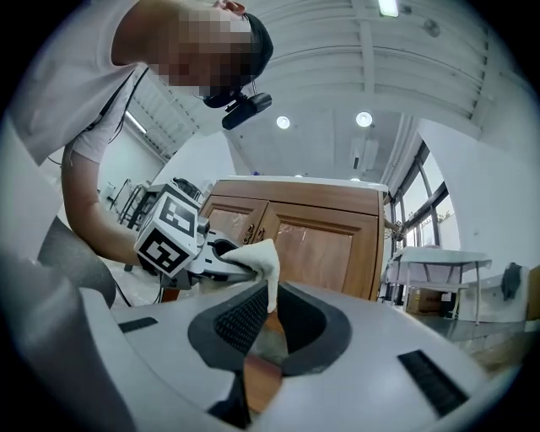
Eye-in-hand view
point <190, 110> range from camera:
2264mm.
farther one between point <364, 288> and point <183, 123>:
Point <183, 123>.
point <224, 162> distance to camera:
4495mm.
more remote of point <320, 255> and point <277, 202>:
Point <277, 202>.
point <224, 162> to point <320, 255> straight line:
5139mm.
point <277, 202> to point <183, 123> straight line:
4341mm.
point <367, 200> camera range:
265mm.
